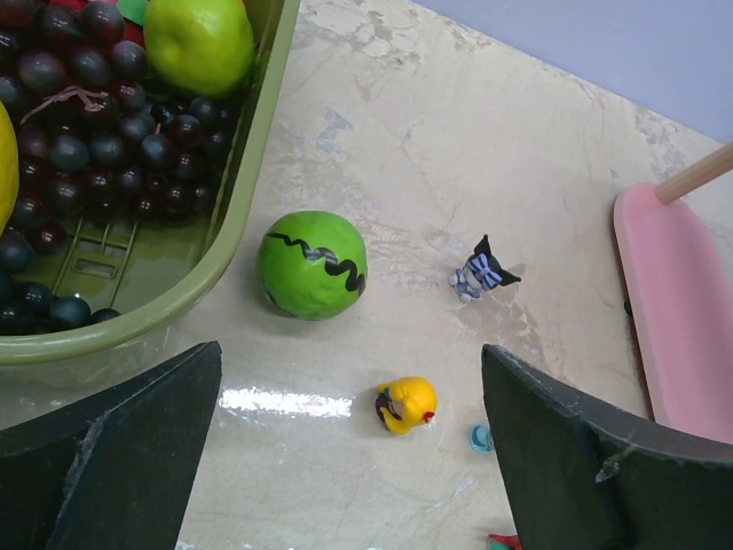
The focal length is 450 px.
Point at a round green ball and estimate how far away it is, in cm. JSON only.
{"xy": [312, 258], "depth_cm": 29.4}
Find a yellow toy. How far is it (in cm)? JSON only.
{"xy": [406, 403], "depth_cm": 31.1}
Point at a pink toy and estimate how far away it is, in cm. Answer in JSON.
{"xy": [680, 298], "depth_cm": 53.2}
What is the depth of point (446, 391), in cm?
38.8
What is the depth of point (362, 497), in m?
0.326
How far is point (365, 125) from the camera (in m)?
0.469
